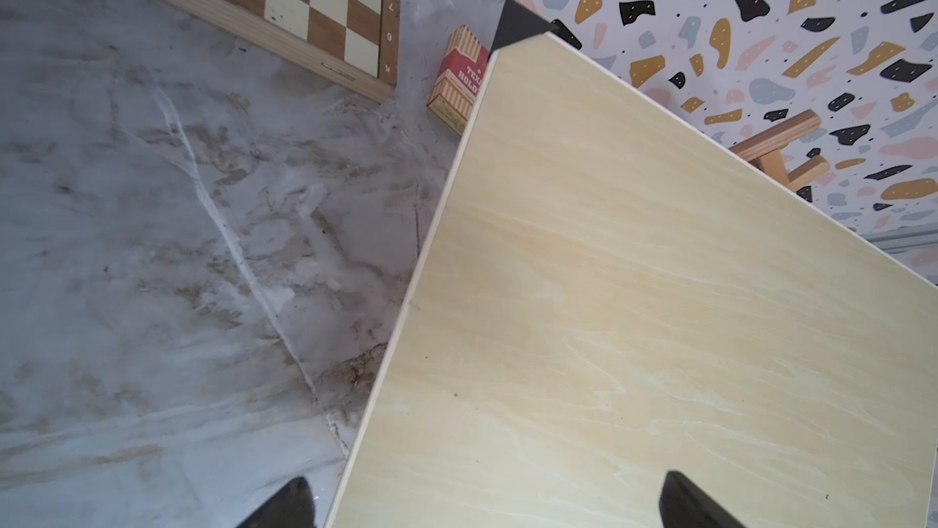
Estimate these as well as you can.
Prompt: Determine if the red box @ (460, 82) is positioned left of the end effector. Write 1 for yes and 0 for no.
Response: 1

Prompt: How far should the end effector advance along its axis to be level with the red box @ (460, 82)? No need to be exact.
Response: The forward offset of the red box @ (460, 82) from the gripper's fingertips along the gripper's pointing direction is 33 centimetres.

Prompt: What's the image-vertical offset of the red box @ (460, 82) from the gripper's line in the wrist camera? No need to be exact.
Response: The vertical component of the red box @ (460, 82)'s offset from the gripper axis, in the wrist image, is 10 centimetres up.

